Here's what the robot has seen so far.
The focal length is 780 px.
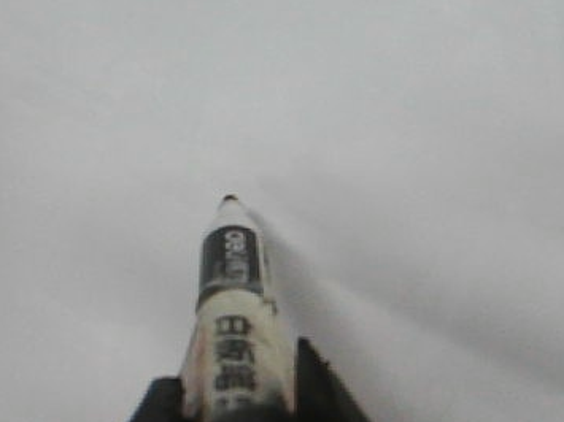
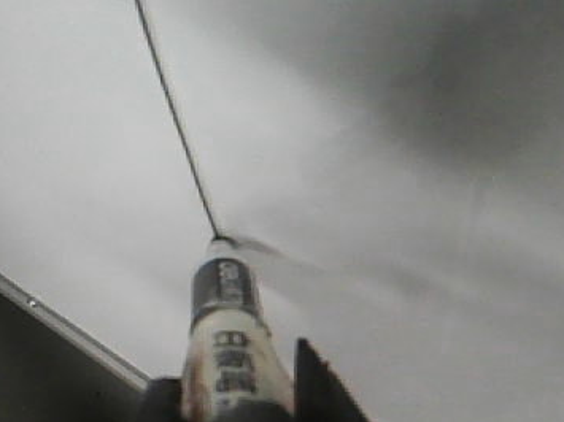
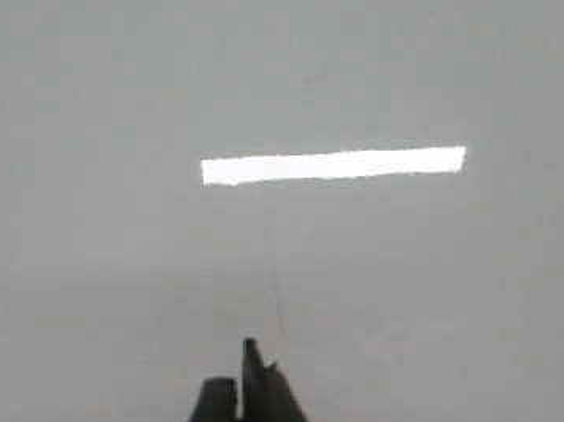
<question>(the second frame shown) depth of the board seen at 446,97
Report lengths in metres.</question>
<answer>About 0.125 metres</answer>
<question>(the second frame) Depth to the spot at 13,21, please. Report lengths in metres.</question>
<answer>About 0.193 metres</answer>
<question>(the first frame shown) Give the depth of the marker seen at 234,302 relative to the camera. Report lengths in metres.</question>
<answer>About 0.139 metres</answer>
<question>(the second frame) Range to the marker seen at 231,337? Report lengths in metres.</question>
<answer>About 0.124 metres</answer>
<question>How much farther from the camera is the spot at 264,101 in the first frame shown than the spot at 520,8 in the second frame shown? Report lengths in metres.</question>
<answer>0.096 metres</answer>
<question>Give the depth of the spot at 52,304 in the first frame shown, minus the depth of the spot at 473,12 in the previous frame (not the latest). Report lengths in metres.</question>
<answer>0.179 metres</answer>
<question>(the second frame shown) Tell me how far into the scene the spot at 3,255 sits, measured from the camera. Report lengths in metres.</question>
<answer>About 0.343 metres</answer>
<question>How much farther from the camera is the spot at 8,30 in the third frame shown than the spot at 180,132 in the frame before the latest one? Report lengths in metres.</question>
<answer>0.135 metres</answer>
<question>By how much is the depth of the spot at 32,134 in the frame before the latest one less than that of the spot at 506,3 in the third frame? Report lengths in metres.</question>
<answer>0.090 metres</answer>
